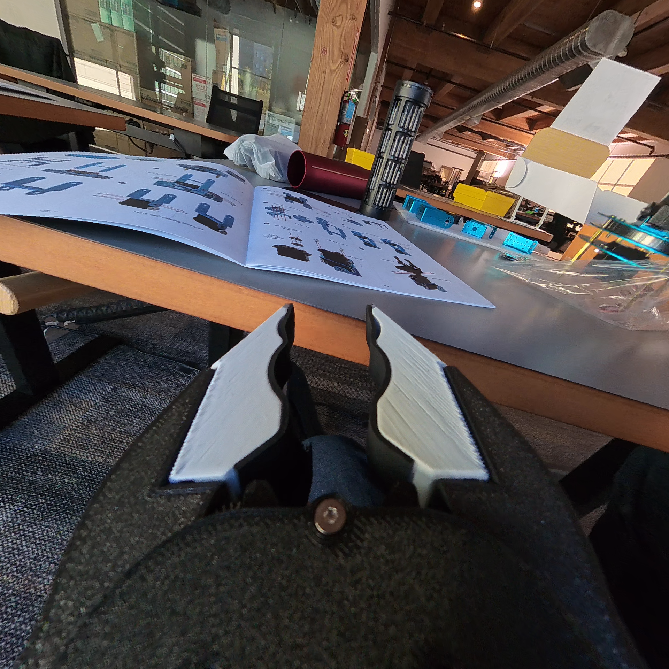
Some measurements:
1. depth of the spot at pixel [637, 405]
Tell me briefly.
The depth is 17.2 cm.
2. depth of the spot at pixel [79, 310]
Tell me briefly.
The depth is 103.1 cm.
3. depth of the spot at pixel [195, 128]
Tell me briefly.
The depth is 130.4 cm.
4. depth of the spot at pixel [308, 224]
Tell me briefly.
The depth is 29.4 cm.
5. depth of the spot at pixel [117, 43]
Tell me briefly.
The depth is 349.1 cm.
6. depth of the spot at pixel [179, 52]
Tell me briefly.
The depth is 353.3 cm.
